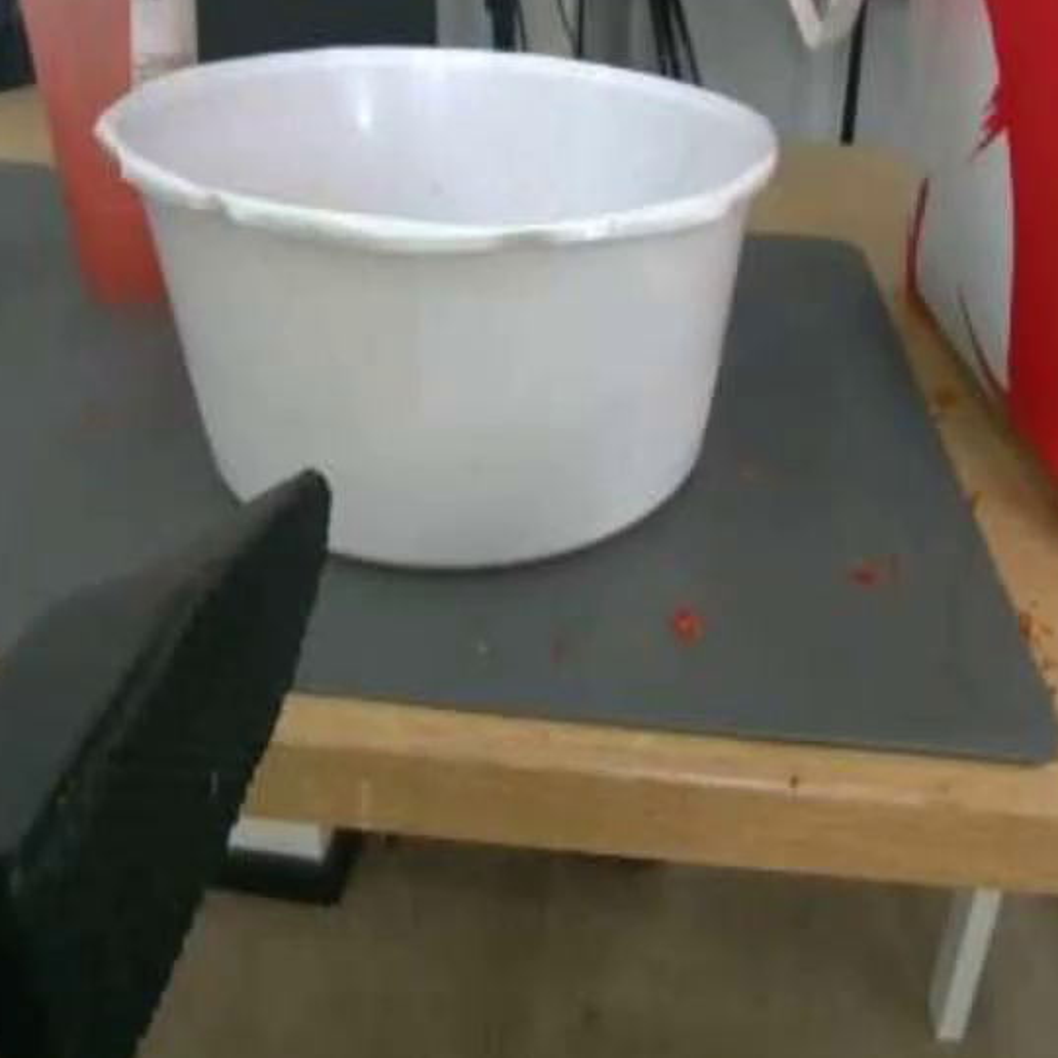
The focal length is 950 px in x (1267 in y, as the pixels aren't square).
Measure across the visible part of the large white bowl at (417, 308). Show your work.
Actual span ≈ 17.7 cm
Edges: (173, 308), (730, 308)
Apparent span = 730 − 173 = 557 px
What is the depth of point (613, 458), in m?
0.307
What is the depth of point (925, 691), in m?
0.284
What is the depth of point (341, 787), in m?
0.256
